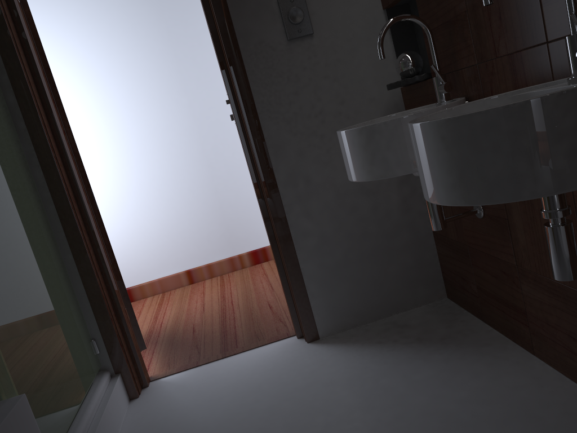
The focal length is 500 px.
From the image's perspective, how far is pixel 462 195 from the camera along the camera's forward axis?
921 millimetres

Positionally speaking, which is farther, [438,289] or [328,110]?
[438,289]

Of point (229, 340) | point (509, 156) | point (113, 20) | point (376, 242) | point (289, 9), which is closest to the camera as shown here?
point (509, 156)

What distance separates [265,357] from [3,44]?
1601mm

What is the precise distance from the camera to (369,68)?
2056 mm

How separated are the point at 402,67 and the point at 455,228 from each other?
65 centimetres

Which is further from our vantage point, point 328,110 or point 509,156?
point 328,110

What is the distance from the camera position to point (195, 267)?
367cm

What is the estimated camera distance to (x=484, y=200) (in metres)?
0.89

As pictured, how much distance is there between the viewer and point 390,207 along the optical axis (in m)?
2.15

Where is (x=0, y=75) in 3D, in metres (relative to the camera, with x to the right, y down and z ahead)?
(-1.07, -0.53, 1.86)

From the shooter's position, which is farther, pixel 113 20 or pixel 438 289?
pixel 113 20

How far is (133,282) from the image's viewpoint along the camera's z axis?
11.9 ft

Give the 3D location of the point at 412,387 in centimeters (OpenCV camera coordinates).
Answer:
(41, 56, 165)

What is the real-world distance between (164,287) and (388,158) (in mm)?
2568

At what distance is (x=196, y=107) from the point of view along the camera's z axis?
11.5ft

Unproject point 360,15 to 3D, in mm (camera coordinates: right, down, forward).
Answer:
(293, -812, 2020)

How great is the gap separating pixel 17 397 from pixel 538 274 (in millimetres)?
1474

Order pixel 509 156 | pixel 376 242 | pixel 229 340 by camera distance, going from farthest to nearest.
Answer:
pixel 229 340, pixel 376 242, pixel 509 156

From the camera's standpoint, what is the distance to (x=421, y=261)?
2.21 meters

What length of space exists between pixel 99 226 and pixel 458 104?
153 centimetres

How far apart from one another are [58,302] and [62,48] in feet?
7.17

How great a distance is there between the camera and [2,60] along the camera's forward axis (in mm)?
1857
